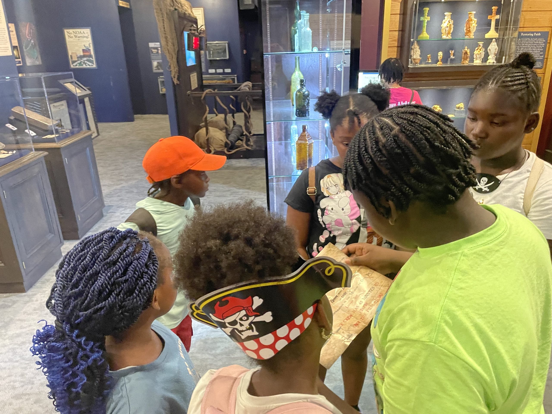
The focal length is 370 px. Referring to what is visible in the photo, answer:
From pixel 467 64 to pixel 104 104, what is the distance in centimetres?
937

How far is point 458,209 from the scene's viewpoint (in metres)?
0.66

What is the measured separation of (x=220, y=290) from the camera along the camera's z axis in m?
0.72

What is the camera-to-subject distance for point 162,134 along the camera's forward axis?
8.70m

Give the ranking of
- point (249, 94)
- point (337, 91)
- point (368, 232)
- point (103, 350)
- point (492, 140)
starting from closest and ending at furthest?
1. point (103, 350)
2. point (492, 140)
3. point (368, 232)
4. point (337, 91)
5. point (249, 94)

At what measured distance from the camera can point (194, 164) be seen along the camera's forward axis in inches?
70.9

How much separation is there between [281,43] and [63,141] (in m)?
2.45

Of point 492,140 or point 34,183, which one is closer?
point 492,140

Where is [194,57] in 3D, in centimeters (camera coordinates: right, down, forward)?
(-140, -258, 630)

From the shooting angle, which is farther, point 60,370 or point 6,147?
point 6,147

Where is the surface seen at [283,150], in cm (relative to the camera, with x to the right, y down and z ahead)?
(6, -47, 304)

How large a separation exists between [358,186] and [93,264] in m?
0.65

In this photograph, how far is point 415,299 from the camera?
0.63m

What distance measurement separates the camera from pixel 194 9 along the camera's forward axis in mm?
9289

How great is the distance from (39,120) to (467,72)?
180 inches

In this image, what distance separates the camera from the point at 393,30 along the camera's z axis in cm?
411

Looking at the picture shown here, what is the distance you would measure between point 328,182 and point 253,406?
113cm

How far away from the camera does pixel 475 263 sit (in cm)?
62

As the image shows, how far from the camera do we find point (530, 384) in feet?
2.35

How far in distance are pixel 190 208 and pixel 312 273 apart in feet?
4.12

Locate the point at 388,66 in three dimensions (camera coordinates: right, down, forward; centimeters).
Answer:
(109, -136, 355)

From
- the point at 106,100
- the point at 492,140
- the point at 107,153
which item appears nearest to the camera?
the point at 492,140

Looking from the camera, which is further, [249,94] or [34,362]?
[249,94]
